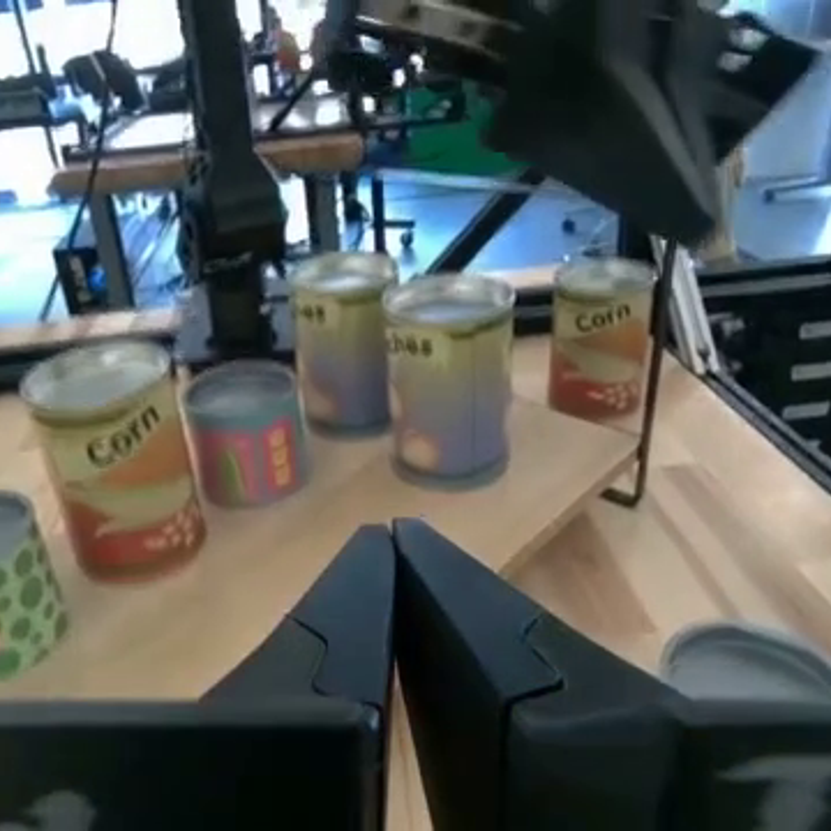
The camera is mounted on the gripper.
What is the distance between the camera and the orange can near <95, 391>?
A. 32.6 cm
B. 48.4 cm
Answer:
A. 32.6 cm
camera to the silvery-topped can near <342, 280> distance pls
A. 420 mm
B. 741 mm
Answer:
A. 420 mm
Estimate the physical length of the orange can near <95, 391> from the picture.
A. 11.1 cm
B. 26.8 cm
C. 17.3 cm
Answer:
A. 11.1 cm
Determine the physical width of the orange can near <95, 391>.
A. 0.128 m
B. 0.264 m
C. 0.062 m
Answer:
C. 0.062 m
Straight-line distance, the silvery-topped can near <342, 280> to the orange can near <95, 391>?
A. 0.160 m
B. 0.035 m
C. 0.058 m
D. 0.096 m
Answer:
A. 0.160 m
